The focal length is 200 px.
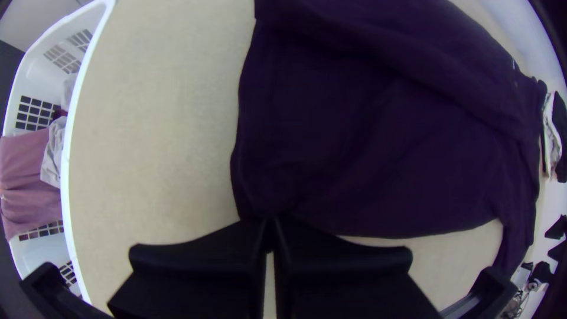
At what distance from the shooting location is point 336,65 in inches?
4.90

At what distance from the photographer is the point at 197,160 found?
5.00 inches

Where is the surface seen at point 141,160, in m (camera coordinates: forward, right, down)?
(0.126, -0.092, -0.002)

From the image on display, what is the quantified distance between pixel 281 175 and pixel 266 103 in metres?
0.046

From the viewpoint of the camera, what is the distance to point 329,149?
0.124 m

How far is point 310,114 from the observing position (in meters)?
0.125

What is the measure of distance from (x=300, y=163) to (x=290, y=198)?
0.072 ft

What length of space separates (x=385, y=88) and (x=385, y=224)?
99mm

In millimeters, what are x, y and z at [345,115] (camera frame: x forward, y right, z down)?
(125, 50, -32)

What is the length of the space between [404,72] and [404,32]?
0.160 feet

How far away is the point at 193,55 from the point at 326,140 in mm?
113

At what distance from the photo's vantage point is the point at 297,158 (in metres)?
0.122

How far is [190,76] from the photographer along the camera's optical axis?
0.128 meters

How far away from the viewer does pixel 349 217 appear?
0.413ft

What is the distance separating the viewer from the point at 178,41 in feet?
0.420

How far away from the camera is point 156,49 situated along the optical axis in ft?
0.419

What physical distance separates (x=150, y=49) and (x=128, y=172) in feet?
0.328

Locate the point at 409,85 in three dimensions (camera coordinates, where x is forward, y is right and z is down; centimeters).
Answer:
(12.1, 10.8, -6.0)
